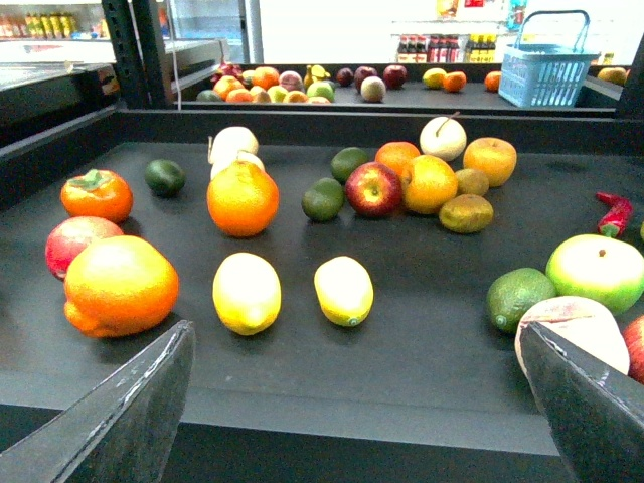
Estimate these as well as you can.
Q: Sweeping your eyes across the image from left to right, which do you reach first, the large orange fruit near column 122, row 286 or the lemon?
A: The large orange fruit.
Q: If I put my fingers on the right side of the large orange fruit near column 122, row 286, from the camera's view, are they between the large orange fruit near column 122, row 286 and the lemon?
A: Yes.
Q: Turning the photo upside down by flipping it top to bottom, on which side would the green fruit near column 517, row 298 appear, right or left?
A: Right.
